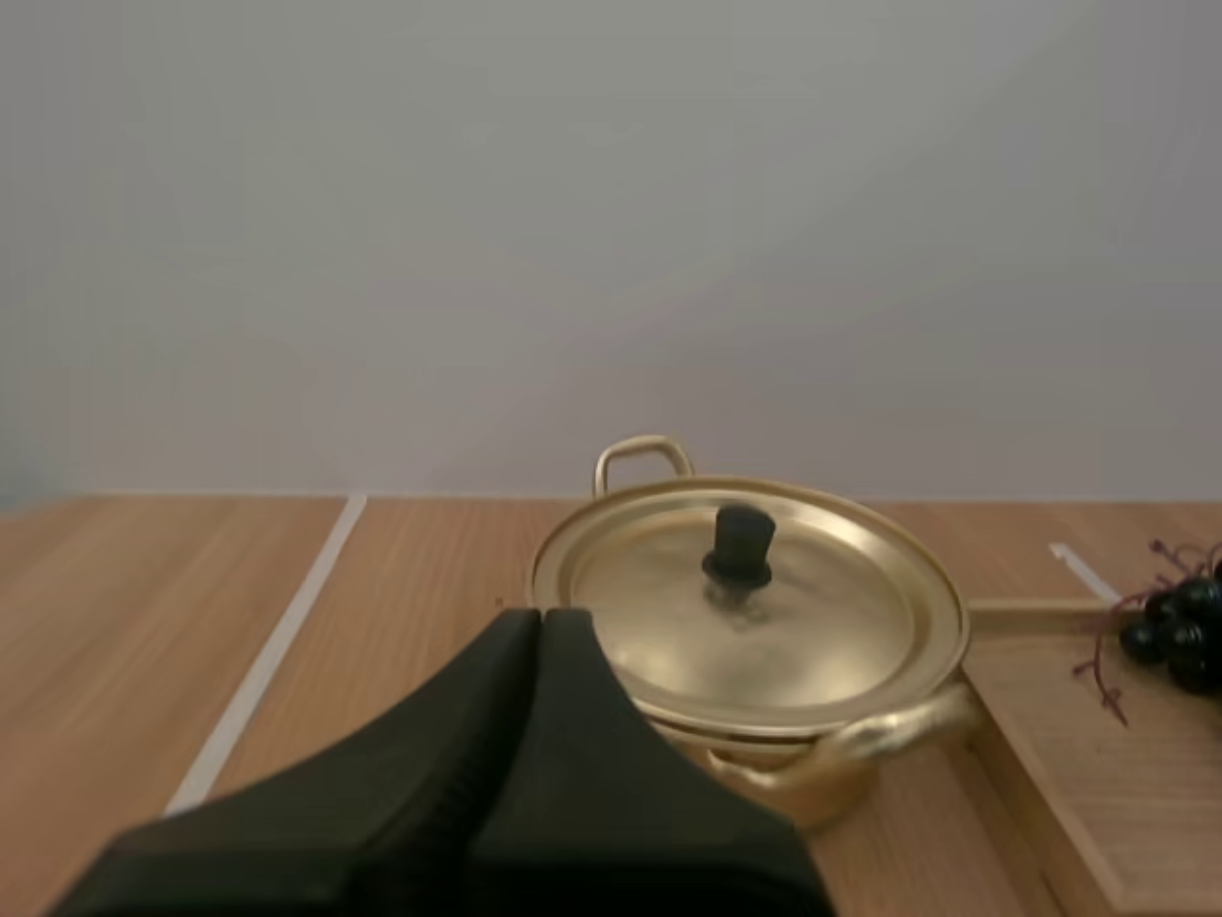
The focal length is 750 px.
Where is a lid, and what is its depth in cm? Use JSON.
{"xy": [833, 616], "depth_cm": 34.9}
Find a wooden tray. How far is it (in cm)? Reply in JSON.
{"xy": [1114, 807], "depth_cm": 34.0}
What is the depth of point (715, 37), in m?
0.46
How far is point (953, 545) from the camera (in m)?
0.56
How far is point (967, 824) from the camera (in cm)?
33.5
